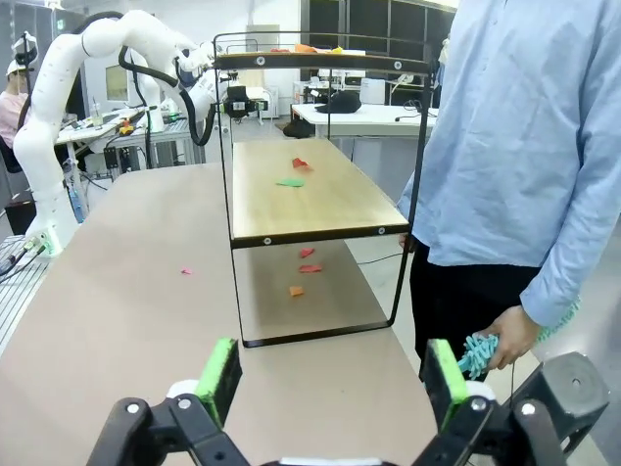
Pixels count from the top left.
Q: What's the as-the-crow-flies distance from the shelf seen at (301, 198) to the point at (315, 214)? Answer in a sentence.
A: The Euclidean distance from the shelf seen at (301, 198) to the point at (315, 214) measures 4.8 centimeters.
Q: What's the as-the-crow-flies distance from the point at (21, 139) to the point at (389, 164)? Answer in a sentence.
A: The Euclidean distance from the point at (21, 139) to the point at (389, 164) measures 190.4 centimeters.
Q: What's the as-the-crow-flies distance from the point at (319, 270) to the point at (593, 161)? Answer in a sentence.
A: The Euclidean distance from the point at (319, 270) to the point at (593, 161) measures 43.8 centimeters.
Q: What's the as-the-crow-flies distance from the point at (564, 146) to the point at (217, 276)? Answer in a sentence.
A: The Euclidean distance from the point at (564, 146) to the point at (217, 276) measures 56.4 centimeters.
Q: Between the shelf seen at (301, 198) and the point at (389, 164), which is nearer the lens? Answer in a sentence.
A: In the depth comparison of the point at (389, 164) and the shelf seen at (301, 198), the closer one is the shelf seen at (301, 198).
